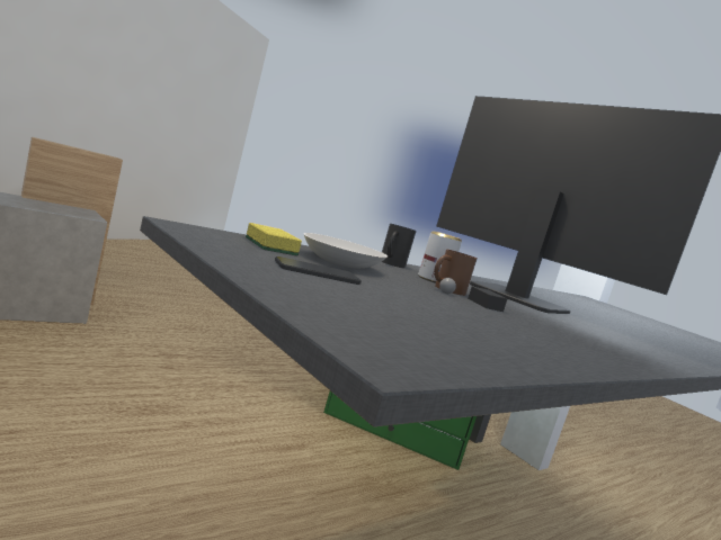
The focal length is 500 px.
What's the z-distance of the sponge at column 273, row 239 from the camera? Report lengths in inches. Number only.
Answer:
37
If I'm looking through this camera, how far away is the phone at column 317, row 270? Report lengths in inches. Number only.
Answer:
32
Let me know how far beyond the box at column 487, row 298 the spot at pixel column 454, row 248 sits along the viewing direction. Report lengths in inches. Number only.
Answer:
6
